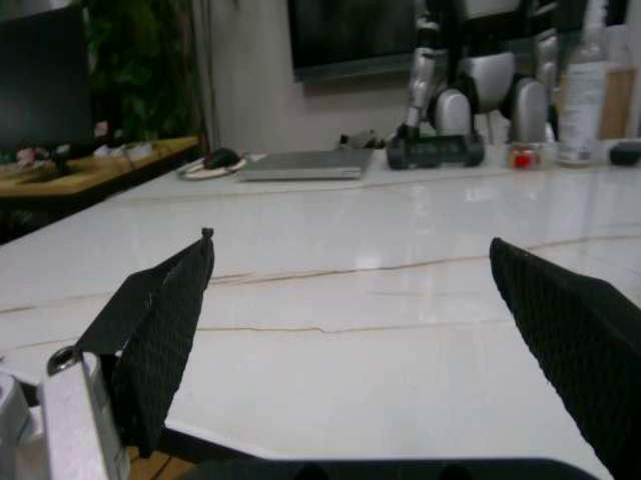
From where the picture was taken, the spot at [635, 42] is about 169.7 centimetres away.
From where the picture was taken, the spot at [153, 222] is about 60.8 centimetres away.
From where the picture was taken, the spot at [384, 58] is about 217.1 centimetres away.
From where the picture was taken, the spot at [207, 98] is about 276.1 centimetres away.
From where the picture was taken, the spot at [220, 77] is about 271.3 centimetres away.
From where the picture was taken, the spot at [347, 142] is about 230.8 centimetres away.
